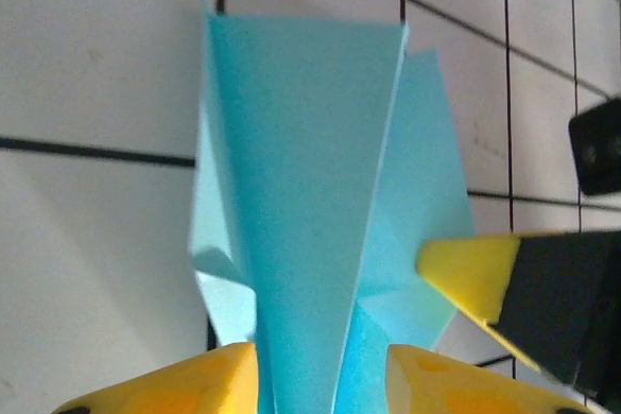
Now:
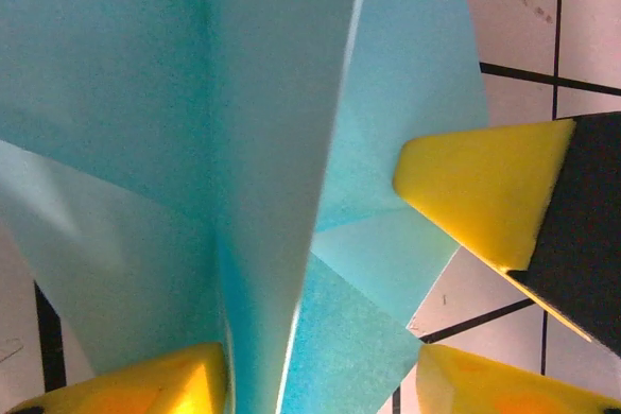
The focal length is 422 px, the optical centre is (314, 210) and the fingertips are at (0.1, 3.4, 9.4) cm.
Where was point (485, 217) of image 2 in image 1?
[471, 290]
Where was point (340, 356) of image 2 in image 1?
[374, 375]
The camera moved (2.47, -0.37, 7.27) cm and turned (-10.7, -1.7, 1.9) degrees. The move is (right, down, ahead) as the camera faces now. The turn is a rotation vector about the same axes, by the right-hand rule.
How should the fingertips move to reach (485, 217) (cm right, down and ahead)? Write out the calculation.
In image 1: (471, 290)
Lens distortion: small
Corrected for the turn = (471, 290) rotated by (10.7, 1.7, -1.9) degrees = (484, 205)
Disparity in y = 205 − 217 = -12 px
Pixels from centre = 205 − 210 = -5 px
Depth = (focal length × move down − pixels from centre × move ahead) ÷ disparity = (422 × (-0.37) − (-5) × 7.27) ÷ (-12) = (-156.14 − (-36.35)) ÷ (-12) = -119.79 ÷ (-12) = 10.0 cm
Right of the camera = (x − centre x) × depth ÷ focal length = (485 − 314) × 10.0 ÷ 422 = 4.1 cm
Down from the camera = (y − centre y) × depth ÷ focal length = (217 − 210) × 10.0 ÷ 422 = 0.2 cm
From the fingertips = (right, down, depth) − fingertips = (4.1, 0.2, 10.0) − (0.1, 3.4, 9.4) = (4.0, -3.2, 0.6) cm
Would closing now pinch that exact spot? no
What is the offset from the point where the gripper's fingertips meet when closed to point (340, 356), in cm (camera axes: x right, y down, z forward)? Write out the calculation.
In image 1: (374, 375)
Lens distortion: small
Corrected for the turn = (374, 375) rotated by (10.7, 1.7, -1.9) degrees = (387, 288)
Disparity in y = 288 − 356 = -68 px
Pixels from centre = 288 − 210 = 78 px
Depth = (focal length × move down − pixels from centre × move ahead) ÷ disparity = (422 × (-0.37) − 78 × 7.27) ÷ (-68) = (-156.14 − 567.06) ÷ (-68) = -723.2 ÷ (-68) = 10.6 cm
Right of the camera = (x − centre x) × depth ÷ focal length = (340 − 314) × 10.6 ÷ 422 = 0.7 cm
Down from the camera = (y − centre y) × depth ÷ focal length = (356 − 210) × 10.6 ÷ 422 = 3.7 cm
From the fingertips = (right, down, depth) − fingertips = (0.7, 3.7, 10.6) − (0.1, 3.4, 9.4) = (0.6, 0.3, 1.2) cm
Would closing now pinch that exact spot? maybe
